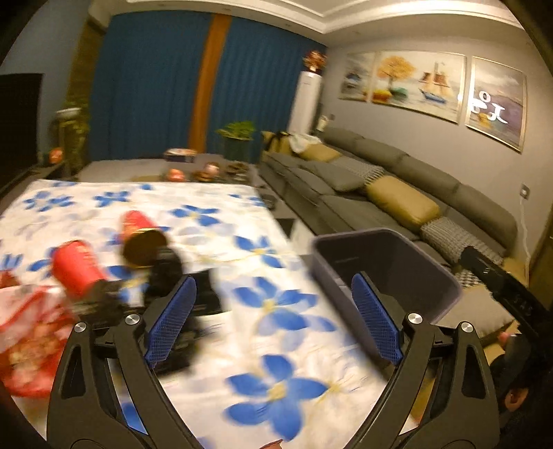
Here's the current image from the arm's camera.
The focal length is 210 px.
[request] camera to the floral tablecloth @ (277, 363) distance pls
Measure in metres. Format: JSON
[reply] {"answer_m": 0.188}
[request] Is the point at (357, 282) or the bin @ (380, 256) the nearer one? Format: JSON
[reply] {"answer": "point at (357, 282)"}
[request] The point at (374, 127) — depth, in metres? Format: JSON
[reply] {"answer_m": 2.155}
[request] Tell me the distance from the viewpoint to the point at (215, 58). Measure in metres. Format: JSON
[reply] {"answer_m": 2.313}
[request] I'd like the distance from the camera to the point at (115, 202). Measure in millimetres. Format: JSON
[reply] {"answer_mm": 385}
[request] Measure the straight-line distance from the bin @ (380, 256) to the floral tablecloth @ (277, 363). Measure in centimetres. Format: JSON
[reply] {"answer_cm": 33.8}
